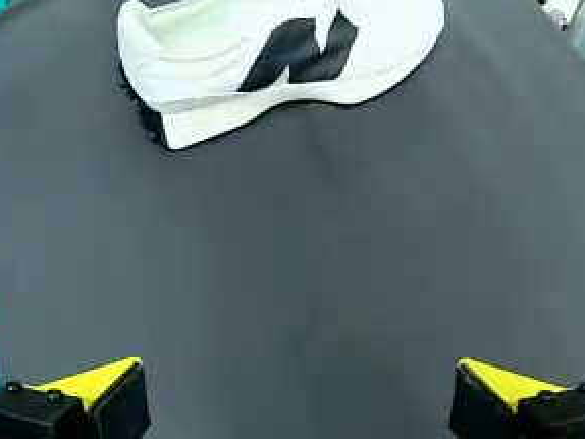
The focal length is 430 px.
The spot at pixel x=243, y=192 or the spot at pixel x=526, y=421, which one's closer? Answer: the spot at pixel x=526, y=421
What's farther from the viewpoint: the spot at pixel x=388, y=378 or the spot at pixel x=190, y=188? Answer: the spot at pixel x=190, y=188
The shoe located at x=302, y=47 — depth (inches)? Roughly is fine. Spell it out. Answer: twelve inches
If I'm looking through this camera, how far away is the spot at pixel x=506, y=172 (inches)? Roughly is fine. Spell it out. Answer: thirteen inches
